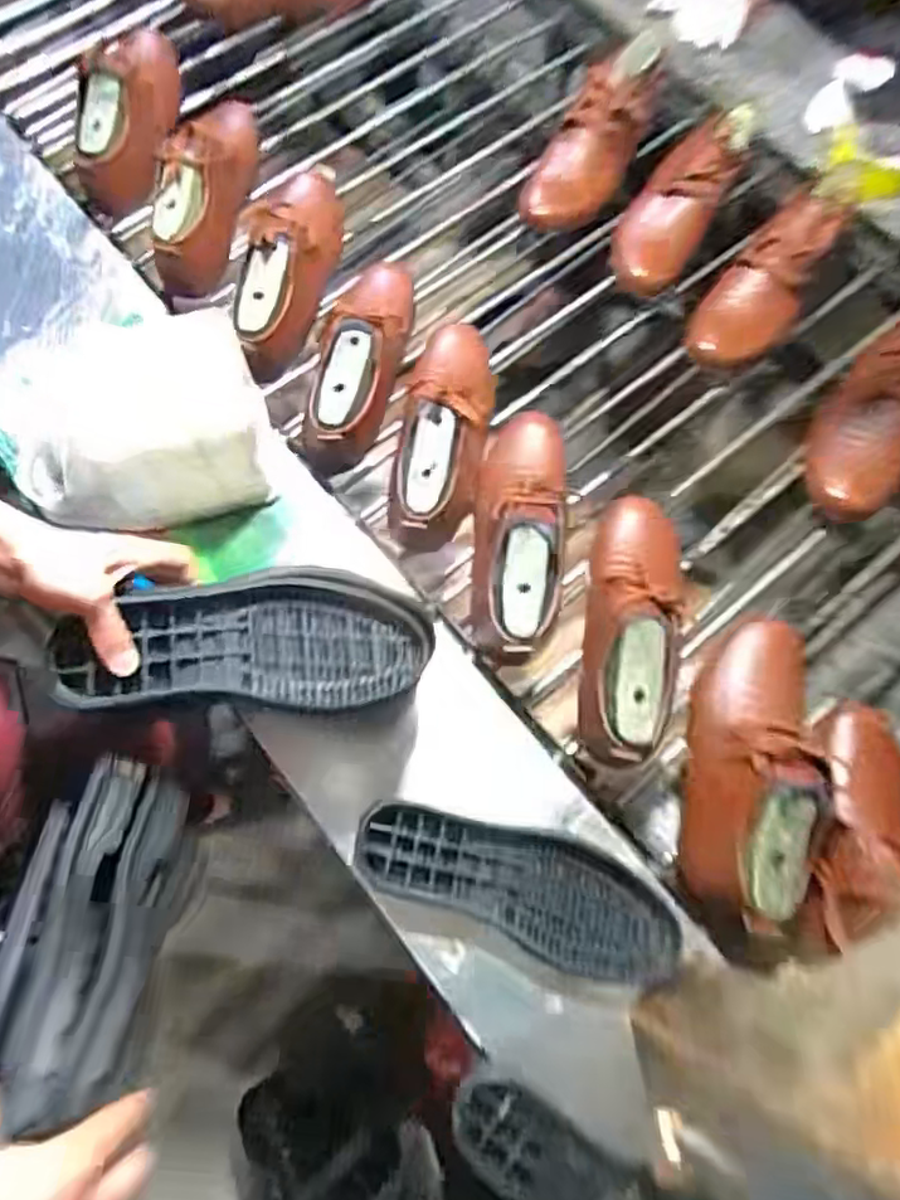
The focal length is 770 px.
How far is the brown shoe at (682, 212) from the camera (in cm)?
95.1
